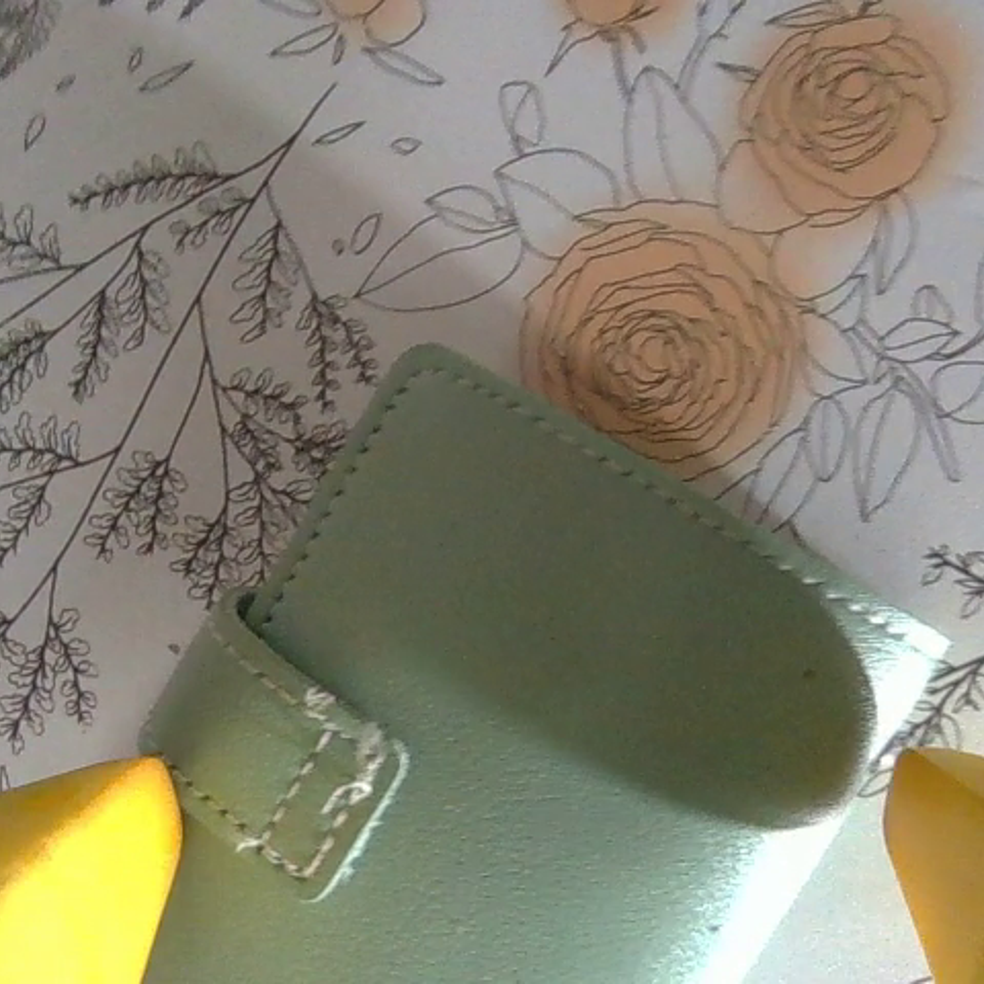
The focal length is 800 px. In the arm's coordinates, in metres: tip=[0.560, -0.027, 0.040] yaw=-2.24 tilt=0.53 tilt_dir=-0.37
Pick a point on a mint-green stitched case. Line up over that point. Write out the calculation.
Mint-green stitched case: pixel (556, 698)
Going straight down, the gripper lands at: (532, 796)
Error right in the image ~ 0.003 m
Error up in the image ~ 0.011 m
Image right, in the arm's axes = (cos(yaw), sin(yaw)) = (cos(-2.24), sin(-2.24)) = (-0.620, -0.784)
Image up, in the arm's axes = (-sin(yaw), cos(yaw)) = (0.784, -0.620)
Move = error right * image right + error up * image up = 0.003 * (-0.620, -0.784) + 0.011 * (0.784, -0.620) = (0.007, -0.009) m
Goal = tip + move = (0.560, -0.027) + (0.007, -0.009) = (0.567, -0.036) m
Distance to move = sqrt(0.007**2 + (-0.009)**2) = 0.011 m
Already lined up (within 0.02 m)? 0.011 < 0.02, so yes
